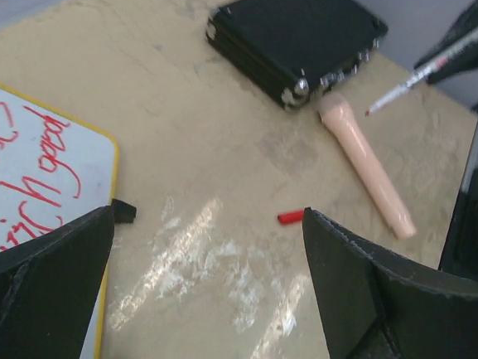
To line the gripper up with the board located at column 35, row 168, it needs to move 17 cm to the left.
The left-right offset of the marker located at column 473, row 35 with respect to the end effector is 20 cm to the right.
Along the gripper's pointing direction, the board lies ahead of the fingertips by 11 cm.
